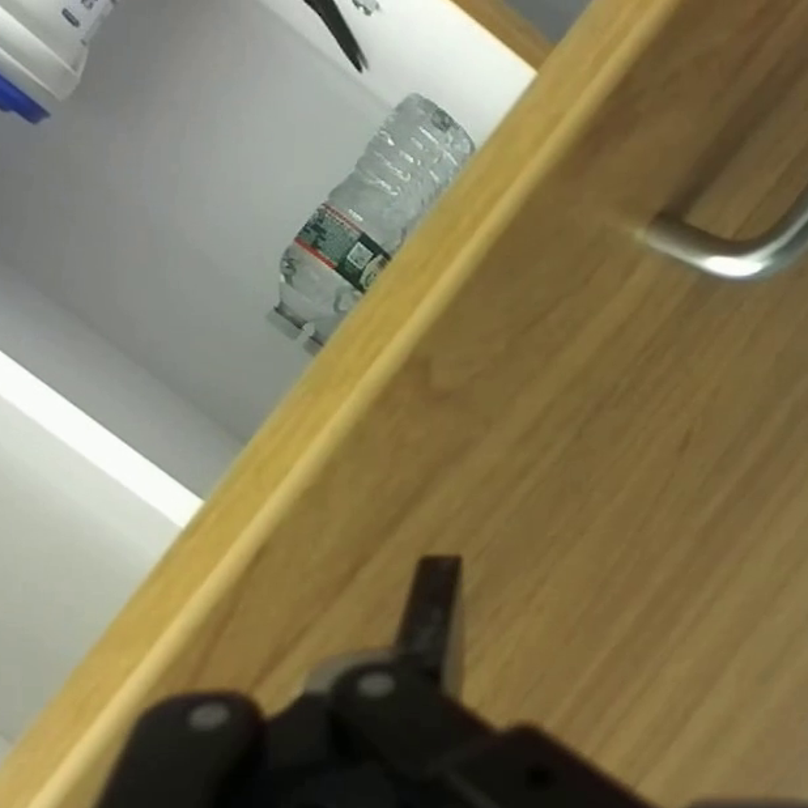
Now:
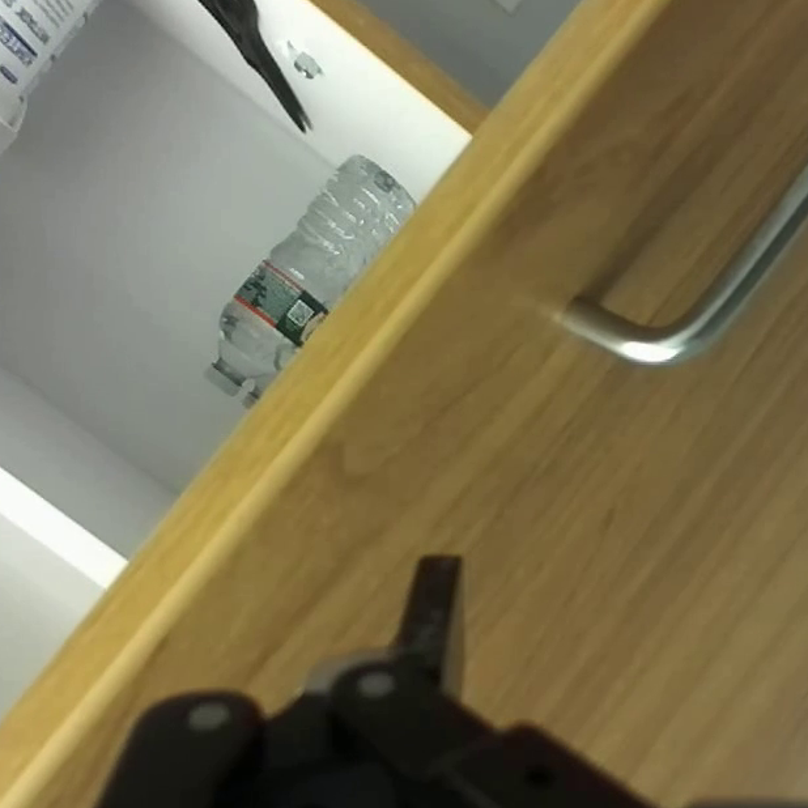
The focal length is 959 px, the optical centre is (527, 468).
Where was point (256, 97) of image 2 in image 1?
[312, 36]
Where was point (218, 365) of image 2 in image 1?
[280, 308]
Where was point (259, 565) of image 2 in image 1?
[351, 478]
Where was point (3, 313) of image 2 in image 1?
[70, 259]
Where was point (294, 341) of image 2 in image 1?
[354, 283]
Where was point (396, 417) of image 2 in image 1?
[482, 333]
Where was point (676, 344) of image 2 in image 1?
[762, 257]
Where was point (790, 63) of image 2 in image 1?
out of view
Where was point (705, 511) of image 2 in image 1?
[779, 438]
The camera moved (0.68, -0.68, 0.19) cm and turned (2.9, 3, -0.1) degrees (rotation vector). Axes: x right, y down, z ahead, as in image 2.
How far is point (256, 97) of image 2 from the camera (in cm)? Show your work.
Match in image 1: (312, 36)
Lens distortion: small
Corrected for the turn = (312, 36) rotated by (-2.9, -3, 0.1) degrees = (264, 88)
Disparity in y = 88 − 97 = -9 px, too small to triangulate
Estimated depth ≈ 78.4 cm
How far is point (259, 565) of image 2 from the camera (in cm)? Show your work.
Match in image 1: (351, 478)
Lens distortion: small
Corrected for the turn = (351, 478) rotated by (-2.9, -3, 0.1) degrees = (298, 527)
Disparity in x = 298 − 259 = 39 px
Pixels from centre = 298 − 527 = -229 px
Depth = (focal length × move right − pixels from centre × move ahead) / disparity = (959 × 0.68 − (-229) × 0.19) / 39 = (652.12 − (-43.51)) / 39 = 695.63 / 39 = 17.8 cm
